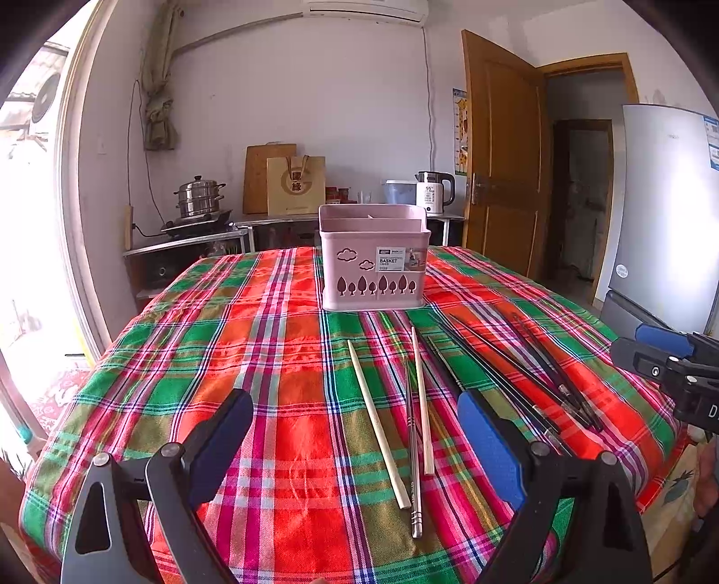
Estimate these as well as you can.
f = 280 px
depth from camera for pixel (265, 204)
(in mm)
About 1496mm.

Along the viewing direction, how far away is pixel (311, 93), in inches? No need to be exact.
Pixel (311, 93) sits about 51in away.

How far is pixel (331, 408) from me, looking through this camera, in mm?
Its depth is about 219mm.

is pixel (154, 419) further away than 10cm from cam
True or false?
True

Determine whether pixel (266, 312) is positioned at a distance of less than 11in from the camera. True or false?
False

